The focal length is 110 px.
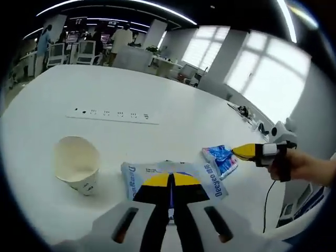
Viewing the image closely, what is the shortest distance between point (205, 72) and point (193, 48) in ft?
4.523

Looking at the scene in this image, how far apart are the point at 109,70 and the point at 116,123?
52.0 cm

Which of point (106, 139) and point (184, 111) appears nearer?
point (106, 139)

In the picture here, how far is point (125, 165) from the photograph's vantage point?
16.6cm

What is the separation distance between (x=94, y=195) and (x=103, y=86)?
42.3cm

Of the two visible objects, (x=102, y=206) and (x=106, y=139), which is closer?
(x=102, y=206)

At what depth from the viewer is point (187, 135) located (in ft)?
1.152

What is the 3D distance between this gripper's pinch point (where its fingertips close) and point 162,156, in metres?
0.127

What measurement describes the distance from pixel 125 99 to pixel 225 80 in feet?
8.481

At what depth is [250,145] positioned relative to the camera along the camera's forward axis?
176 millimetres

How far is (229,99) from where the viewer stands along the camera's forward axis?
219.6 cm

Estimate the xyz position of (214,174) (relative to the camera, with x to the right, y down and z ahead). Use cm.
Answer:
(10.4, 12.1, 23.5)

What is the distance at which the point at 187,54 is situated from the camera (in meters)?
3.594

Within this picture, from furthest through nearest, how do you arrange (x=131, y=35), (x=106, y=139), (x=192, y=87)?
(x=131, y=35) → (x=192, y=87) → (x=106, y=139)

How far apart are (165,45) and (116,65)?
501.6 centimetres

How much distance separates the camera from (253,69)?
163.5 centimetres

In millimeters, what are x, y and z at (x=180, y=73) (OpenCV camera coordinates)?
(248, -1373, 2752)

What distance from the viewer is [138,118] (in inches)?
12.61

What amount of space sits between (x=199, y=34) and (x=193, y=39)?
1.141 feet

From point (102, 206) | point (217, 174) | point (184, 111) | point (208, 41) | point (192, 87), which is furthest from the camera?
point (208, 41)

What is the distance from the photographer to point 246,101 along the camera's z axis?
1.847 m

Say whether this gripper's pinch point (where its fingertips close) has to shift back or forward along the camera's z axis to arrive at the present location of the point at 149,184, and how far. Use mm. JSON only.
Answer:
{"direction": "back", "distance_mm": 37}

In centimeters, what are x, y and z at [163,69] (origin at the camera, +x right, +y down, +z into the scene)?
(-25.0, -172.7, 312.0)

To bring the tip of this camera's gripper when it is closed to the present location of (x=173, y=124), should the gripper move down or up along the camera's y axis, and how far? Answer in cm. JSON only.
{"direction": "up", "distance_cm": 5.1}

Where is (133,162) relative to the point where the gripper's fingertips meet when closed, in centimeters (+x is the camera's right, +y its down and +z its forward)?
(-7.5, 2.5, 8.1)

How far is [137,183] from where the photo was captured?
16.1 centimetres
